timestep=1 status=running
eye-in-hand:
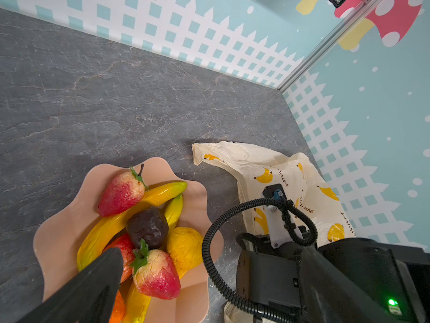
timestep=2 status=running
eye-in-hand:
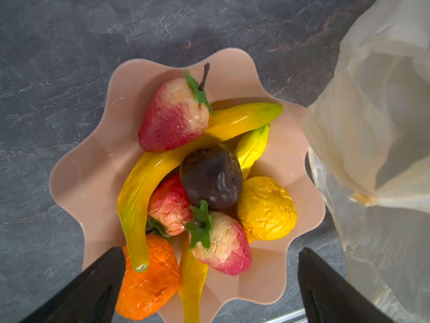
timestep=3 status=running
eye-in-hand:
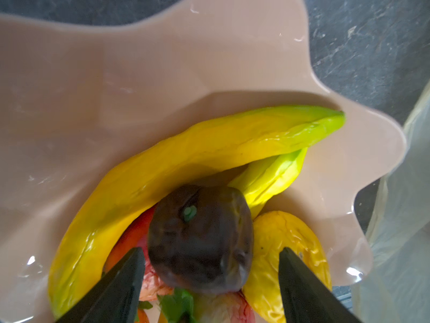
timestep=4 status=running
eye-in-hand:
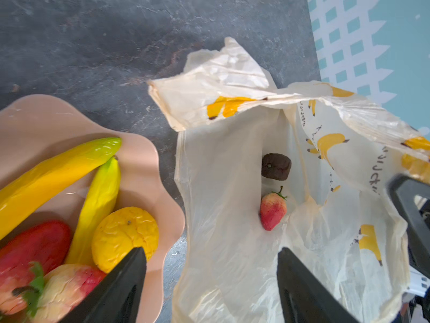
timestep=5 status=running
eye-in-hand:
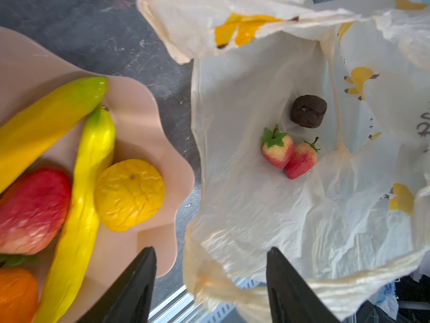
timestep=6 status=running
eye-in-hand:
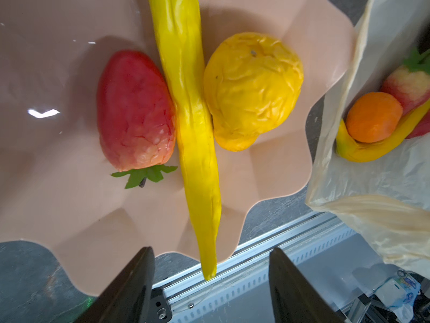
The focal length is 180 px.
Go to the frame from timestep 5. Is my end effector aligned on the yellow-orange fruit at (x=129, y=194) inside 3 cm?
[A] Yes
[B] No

B

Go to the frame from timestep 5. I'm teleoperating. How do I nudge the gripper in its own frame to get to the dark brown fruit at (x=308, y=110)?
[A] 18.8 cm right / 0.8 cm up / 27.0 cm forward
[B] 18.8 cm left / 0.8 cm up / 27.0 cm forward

A

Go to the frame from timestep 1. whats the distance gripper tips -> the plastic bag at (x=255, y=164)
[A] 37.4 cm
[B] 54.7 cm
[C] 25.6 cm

A

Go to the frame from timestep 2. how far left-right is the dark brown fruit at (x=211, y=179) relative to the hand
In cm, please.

0.4 cm right

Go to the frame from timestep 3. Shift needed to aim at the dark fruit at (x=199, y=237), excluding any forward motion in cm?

0.4 cm left / 1.8 cm up

